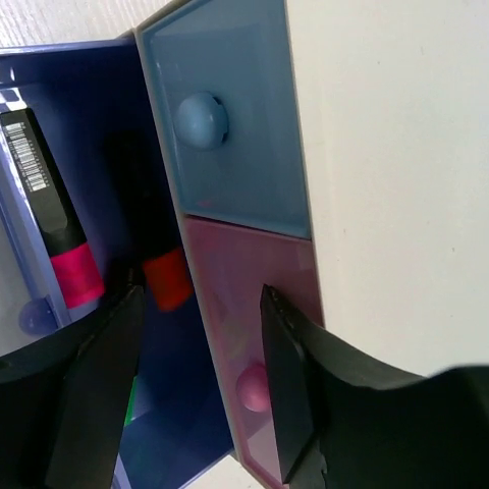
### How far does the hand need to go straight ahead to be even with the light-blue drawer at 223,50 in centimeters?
4.2

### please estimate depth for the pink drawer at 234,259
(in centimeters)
15.7

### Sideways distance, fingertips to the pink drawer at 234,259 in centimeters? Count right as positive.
1.3

